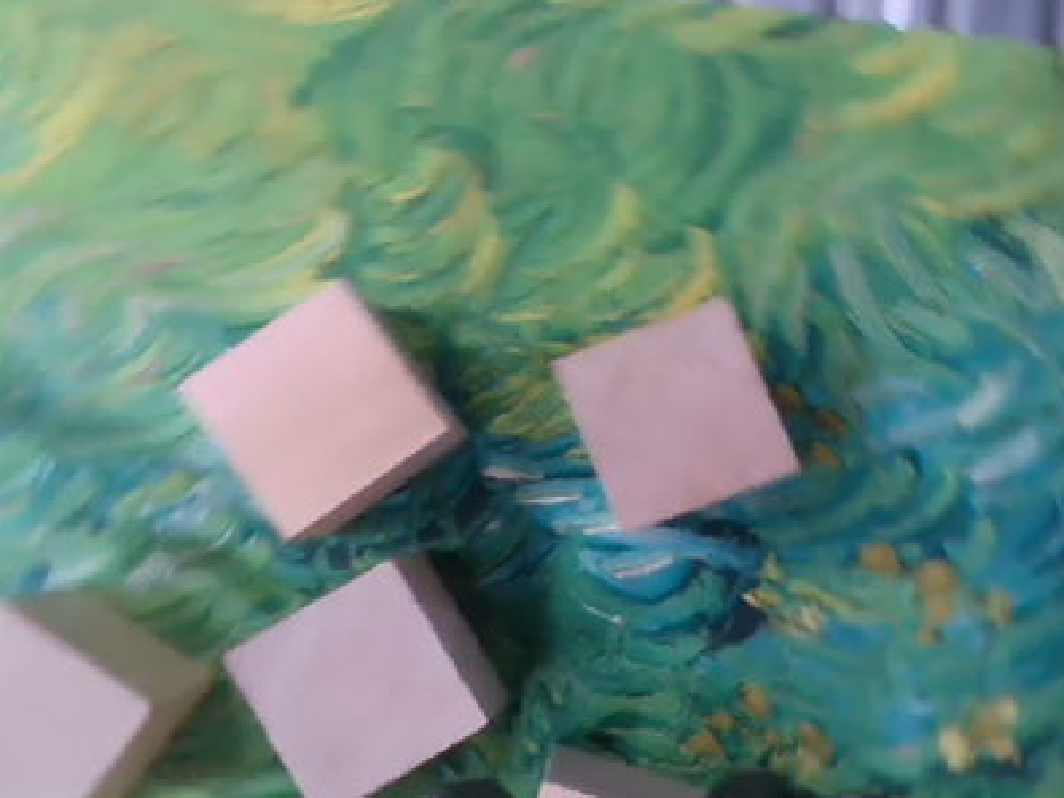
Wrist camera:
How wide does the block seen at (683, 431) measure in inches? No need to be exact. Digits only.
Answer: 2
